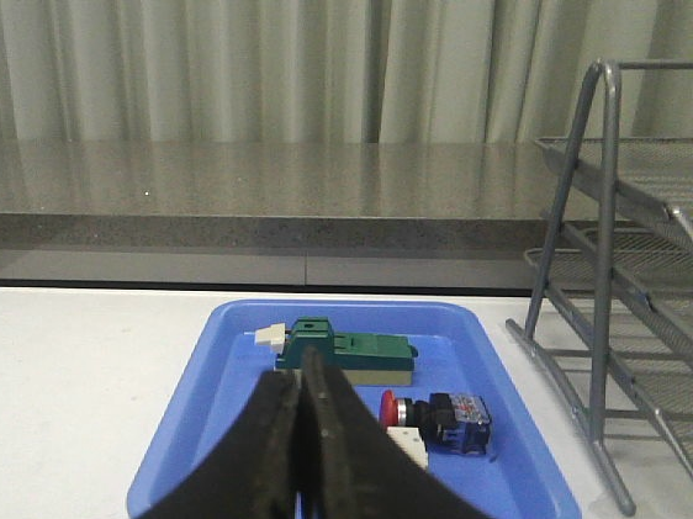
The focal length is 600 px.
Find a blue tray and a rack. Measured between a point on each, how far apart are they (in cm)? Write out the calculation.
Blue tray: pixel (516, 483), depth ≈ 39.6 cm
Rack: pixel (617, 282), depth ≈ 41.3 cm
Difference in the image plane ≈ 15.0 cm
Depth difference = 41.3 - 39.6 = 1.7 cm
Total distance = √(difference in the image plane² + depth difference²) = √(15.0² + 1.7²) = 15.1 cm
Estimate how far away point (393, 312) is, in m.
0.617
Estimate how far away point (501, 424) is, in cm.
44.1
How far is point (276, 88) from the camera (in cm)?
118.5
